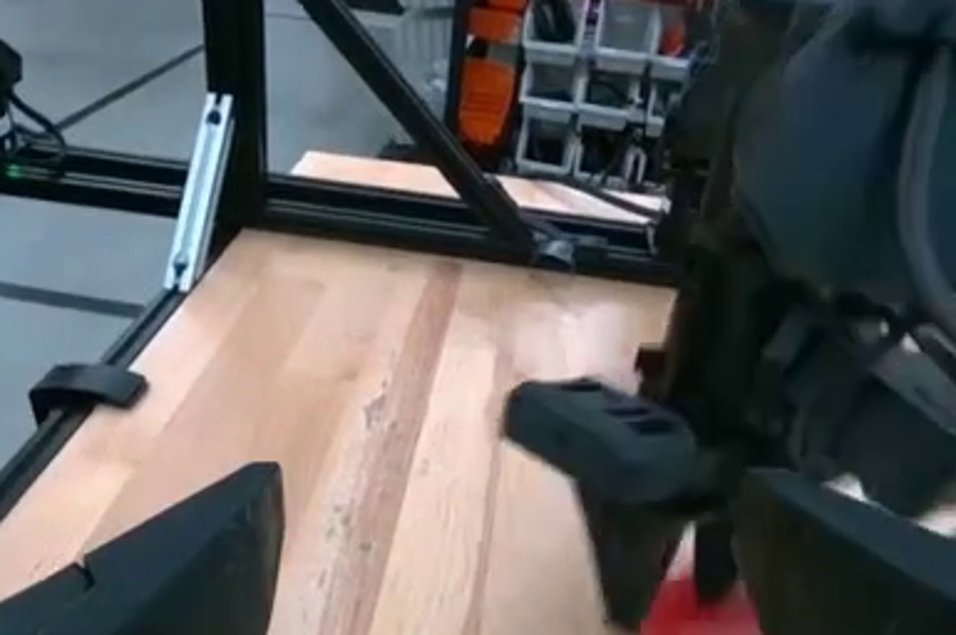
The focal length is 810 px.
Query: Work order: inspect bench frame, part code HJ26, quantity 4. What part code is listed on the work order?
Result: The part code listed is HJ26.
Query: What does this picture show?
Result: It shows a wooden work surface with a black metal frame around it, with black gripper fingers and robotic equipment in the foreground.
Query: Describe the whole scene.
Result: A light wooden tabletop with visible planks fills the middle of the view, bordered by black metal framing. Dark robotic equipment takes up the right side, with something red below it. Orange and pale storage bins stand in the background.
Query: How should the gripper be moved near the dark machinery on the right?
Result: Slowly, avoiding contact with it.
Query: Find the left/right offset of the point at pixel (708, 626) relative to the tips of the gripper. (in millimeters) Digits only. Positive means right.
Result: +106
